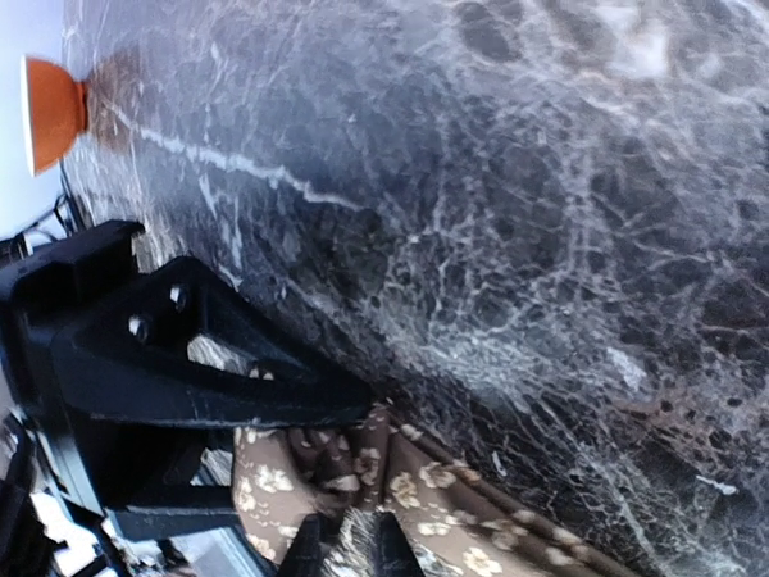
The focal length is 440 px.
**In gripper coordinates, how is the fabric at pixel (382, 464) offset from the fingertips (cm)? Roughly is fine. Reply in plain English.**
Along the gripper's own axes, the fabric at pixel (382, 464) is offset from the fingertips by 1 cm to the right, 0 cm up and 2 cm forward.

